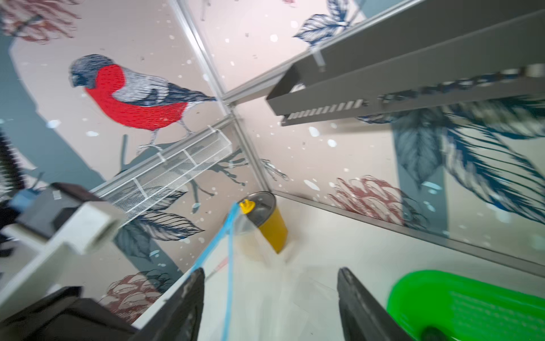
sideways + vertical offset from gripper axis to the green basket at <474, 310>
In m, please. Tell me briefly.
It's 0.273 m to the right and 0.188 m down.

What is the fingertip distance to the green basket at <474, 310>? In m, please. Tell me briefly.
roughly 0.344 m

